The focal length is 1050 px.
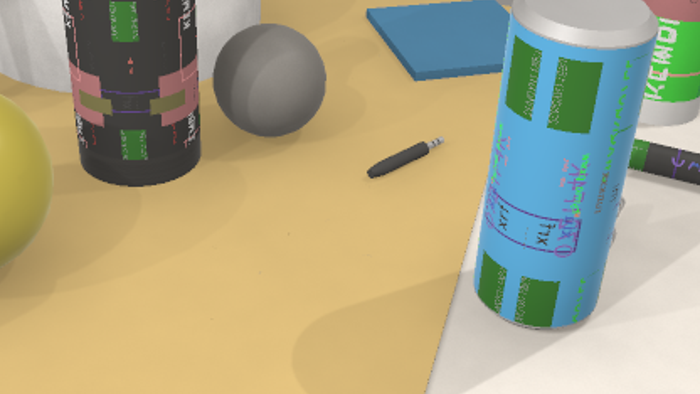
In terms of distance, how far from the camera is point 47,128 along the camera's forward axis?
1.766ft

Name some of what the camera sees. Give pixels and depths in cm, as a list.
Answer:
- ball (270, 79): 50.4 cm
- plug (403, 159): 51.9 cm

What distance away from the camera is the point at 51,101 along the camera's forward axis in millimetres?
561

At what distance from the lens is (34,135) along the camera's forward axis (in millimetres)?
423

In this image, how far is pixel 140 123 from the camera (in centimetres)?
48.0

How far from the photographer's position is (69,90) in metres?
0.569
